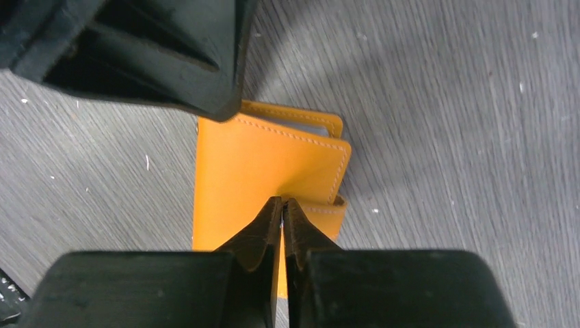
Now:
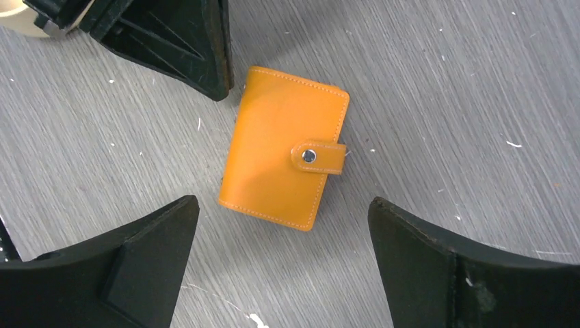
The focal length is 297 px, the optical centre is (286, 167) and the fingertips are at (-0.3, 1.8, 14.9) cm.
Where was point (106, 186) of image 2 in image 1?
[60, 219]
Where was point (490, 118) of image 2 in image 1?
[569, 184]
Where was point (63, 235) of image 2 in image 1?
[33, 256]
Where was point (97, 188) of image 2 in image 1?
[51, 220]
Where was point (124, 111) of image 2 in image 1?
[53, 139]
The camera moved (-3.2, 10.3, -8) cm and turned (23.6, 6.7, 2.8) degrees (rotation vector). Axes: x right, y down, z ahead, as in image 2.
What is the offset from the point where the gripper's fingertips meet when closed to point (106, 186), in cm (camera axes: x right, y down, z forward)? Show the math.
Same point in image 1: (60, 219)
Lens distortion: small
Corrected for the turn = (60, 219) rotated by (-23.6, -6.7, -2.8) degrees = (-51, 398)
Disparity in y = 398 − 186 = 212 px
Pixels from centre = 398 − 167 = 231 px
Depth = (focal length × move down − pixels from centre × move ahead) ÷ disparity = (297 × 10.3 − 231 × (-8)) ÷ 212 = (3059.1 − (-1848)) ÷ 212 = 4907.1 ÷ 212 = 23.1 cm
Right of the camera = (x − centre x) × depth ÷ focal length = (106 − 286) × 23.1 ÷ 297 = -14.0 cm
Down from the camera = (y − centre y) × depth ÷ focal length = (186 − 167) × 23.1 ÷ 297 = 1.5 cm
Offset = (right, down, depth) − fingertips = (-14.0, 1.5, 23.1) − (-0.3, 1.8, 14.9) = (-13.7, -0.3, 8.2) cm
Would the fingertips close on that exact spot? no
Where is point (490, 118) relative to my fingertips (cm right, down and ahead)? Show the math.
Same point in image 1: (569, 184)
Lens distortion: small
Corrected for the turn = (569, 184) rotated by (-23.6, -6.7, -2.8) degrees = (536, 295)
Disparity in y = 295 − 118 = 177 px
Pixels from centre = 295 − 167 = 128 px
Depth = (focal length × move down − pixels from centre × move ahead) ÷ disparity = (297 × 10.3 − 128 × (-8)) ÷ 177 = (3059.1 − (-1024)) ÷ 177 = 4083.1 ÷ 177 = 23.1 cm
Right of the camera ≈ 16.1 cm
Down from the camera ≈ -3.9 cm
Offset = (right, down, depth) − fingertips = (16.1, -3.9, 23.1) − (-0.3, 1.8, 14.9) = (16.4, -5.7, 8.2) cm
Would the fingertips close on that exact spot? no
